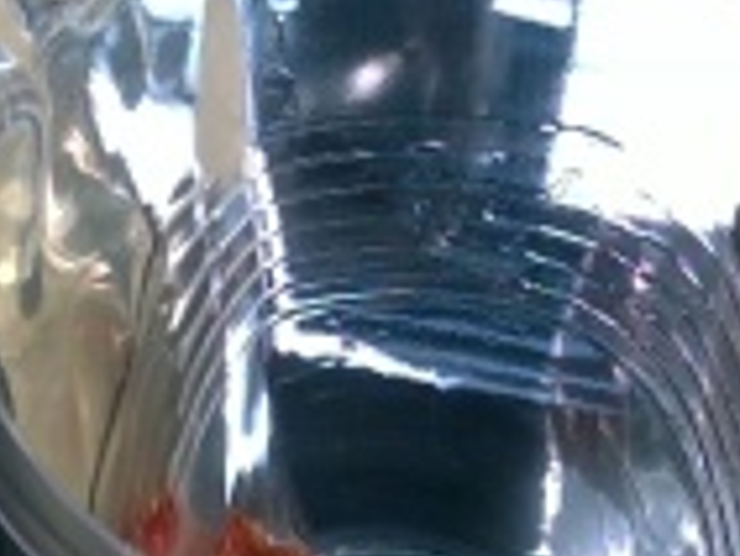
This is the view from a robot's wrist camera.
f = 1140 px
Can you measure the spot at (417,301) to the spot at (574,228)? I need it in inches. 0.9 inches.
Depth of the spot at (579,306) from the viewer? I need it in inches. 5.5 inches.
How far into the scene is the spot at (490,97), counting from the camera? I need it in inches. 5.0 inches.
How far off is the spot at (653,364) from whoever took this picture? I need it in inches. 5.3 inches.
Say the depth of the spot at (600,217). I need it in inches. 5.2 inches.
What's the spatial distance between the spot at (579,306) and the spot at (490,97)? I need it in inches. 1.2 inches.
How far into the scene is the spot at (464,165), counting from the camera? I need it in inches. 5.2 inches.
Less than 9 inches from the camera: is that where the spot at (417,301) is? Yes.
